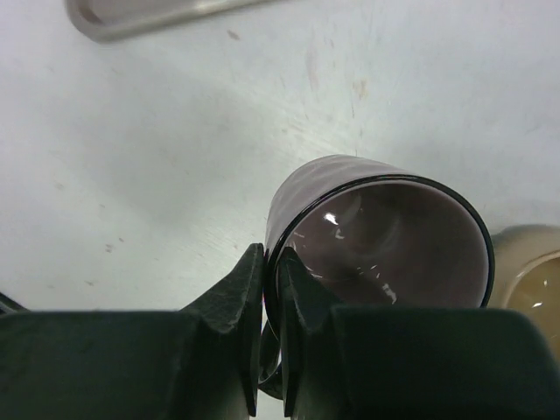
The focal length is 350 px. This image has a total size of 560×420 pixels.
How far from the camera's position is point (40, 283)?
362mm

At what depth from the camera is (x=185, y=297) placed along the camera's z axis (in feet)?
1.092

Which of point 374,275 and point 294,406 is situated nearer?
point 294,406

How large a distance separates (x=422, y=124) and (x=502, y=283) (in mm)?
144

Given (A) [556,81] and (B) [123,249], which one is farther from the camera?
(B) [123,249]

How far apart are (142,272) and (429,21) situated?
0.345 meters

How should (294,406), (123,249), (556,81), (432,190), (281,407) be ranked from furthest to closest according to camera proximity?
1. (123,249)
2. (281,407)
3. (556,81)
4. (432,190)
5. (294,406)

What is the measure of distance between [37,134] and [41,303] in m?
0.179

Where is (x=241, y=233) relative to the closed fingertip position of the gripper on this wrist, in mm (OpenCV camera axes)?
(-31, 4, 170)

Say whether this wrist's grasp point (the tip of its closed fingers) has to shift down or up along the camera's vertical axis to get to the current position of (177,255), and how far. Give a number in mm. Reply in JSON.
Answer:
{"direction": "down", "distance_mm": 26}

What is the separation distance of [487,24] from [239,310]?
318 millimetres

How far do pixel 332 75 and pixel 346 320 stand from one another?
0.298 m

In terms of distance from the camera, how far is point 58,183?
0.353 meters

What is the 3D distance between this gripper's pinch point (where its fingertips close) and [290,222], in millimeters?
33

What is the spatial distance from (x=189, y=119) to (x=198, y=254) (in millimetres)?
128

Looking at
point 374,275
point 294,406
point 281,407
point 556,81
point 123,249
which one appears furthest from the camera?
point 123,249

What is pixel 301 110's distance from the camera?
305 millimetres

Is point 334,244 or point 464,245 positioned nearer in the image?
point 464,245

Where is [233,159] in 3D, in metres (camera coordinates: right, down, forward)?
(-0.041, -0.045, 0.318)

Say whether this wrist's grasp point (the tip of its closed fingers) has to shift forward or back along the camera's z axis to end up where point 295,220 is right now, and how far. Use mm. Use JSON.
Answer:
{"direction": "back", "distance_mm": 30}

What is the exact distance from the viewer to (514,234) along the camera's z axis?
0.226 meters

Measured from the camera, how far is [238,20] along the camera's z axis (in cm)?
31.2

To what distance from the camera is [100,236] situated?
0.347m

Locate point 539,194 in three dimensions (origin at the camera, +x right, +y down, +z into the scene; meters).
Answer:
(0.210, -0.011, 0.274)

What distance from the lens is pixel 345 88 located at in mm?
298

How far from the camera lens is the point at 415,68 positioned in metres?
0.287

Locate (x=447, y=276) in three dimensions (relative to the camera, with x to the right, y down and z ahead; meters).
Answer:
(0.078, 0.031, 0.157)
